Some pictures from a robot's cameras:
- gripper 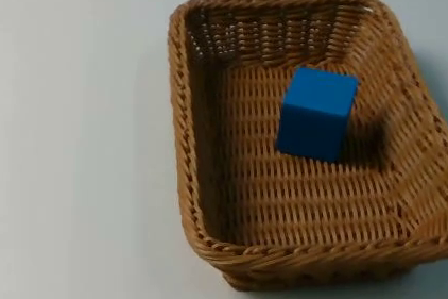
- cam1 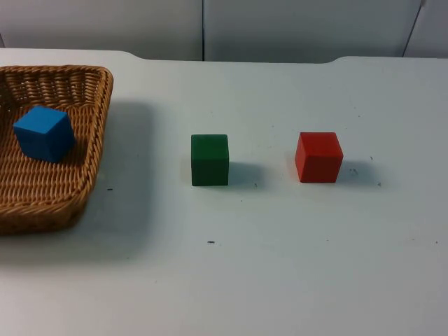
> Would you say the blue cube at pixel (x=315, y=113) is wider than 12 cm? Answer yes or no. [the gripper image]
No.
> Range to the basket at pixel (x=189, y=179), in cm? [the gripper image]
45.2
